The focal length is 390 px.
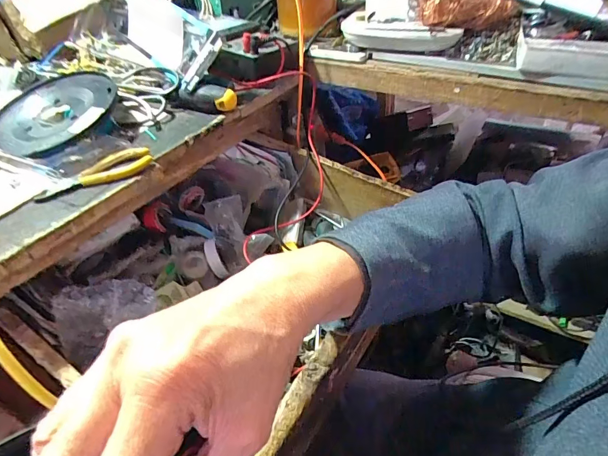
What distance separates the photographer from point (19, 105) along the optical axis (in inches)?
17.46

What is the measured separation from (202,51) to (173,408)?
42.1cm

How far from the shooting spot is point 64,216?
0.335 metres

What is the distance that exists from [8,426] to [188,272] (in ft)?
0.744

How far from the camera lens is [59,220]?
0.331m

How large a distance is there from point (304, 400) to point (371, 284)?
122 mm

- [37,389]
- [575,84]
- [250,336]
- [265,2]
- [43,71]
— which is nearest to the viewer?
[250,336]

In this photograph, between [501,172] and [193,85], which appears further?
[501,172]

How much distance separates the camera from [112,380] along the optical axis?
0.157 meters

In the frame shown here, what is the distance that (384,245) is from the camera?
0.266m

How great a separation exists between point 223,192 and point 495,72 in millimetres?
385

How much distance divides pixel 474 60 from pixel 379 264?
0.381 meters

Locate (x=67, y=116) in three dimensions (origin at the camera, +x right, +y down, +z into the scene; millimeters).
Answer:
(-258, -122, 422)

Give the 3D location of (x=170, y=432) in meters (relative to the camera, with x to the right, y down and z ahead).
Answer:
(-0.052, 0.079, 0.149)

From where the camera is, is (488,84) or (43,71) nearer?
(488,84)

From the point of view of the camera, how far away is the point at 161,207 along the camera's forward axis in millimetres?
534

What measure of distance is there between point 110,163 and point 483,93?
434 mm

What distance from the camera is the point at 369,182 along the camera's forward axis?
0.513 m

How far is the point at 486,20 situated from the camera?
51.3 centimetres

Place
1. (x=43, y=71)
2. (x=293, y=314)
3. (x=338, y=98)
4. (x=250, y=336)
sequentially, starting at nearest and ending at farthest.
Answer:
(x=250, y=336) → (x=293, y=314) → (x=43, y=71) → (x=338, y=98)

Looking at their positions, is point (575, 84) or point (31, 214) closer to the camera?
point (31, 214)

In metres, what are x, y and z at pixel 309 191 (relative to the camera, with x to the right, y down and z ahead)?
(0.008, -0.053, 0.571)

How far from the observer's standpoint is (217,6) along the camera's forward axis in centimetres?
63.7
